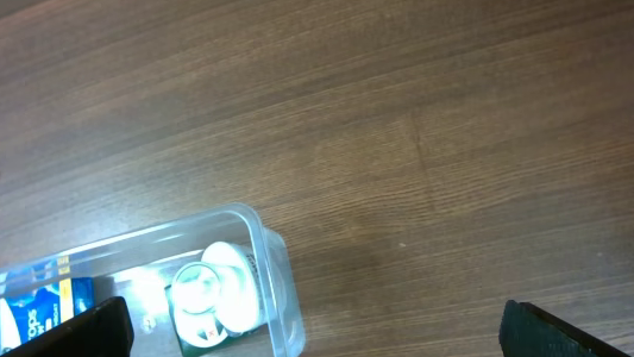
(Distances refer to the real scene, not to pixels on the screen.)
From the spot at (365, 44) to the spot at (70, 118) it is 13.1 inches.
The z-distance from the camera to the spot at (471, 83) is 13.6 inches.
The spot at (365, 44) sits 14.8 inches from the camera.
